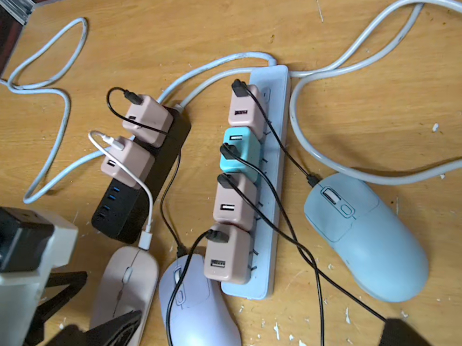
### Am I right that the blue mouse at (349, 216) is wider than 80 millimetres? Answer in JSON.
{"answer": false}

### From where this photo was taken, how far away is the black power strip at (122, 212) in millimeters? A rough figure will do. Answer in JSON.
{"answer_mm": 353}

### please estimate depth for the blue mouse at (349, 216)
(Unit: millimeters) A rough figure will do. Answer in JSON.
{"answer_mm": 260}

